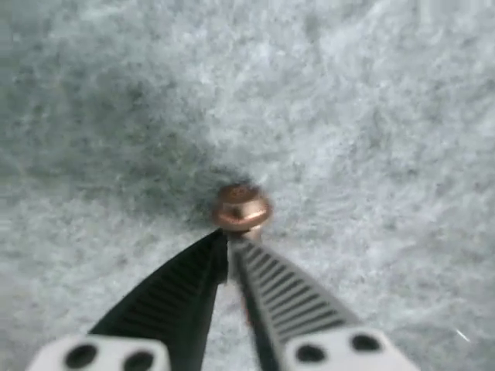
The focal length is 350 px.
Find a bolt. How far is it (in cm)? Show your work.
Pixel: (242, 208)
Edge pixels: (213, 208), (271, 208)
Size in pixels = 271 − 213 = 58 px
Physical size ≈ 1.9 cm
Depth = focal length × physical size ÷ size in pixels = 350 × 1.9 ÷ 58 = 11.5 cm
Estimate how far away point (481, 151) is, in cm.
10.5
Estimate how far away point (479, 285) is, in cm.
13.7
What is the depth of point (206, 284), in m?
0.102
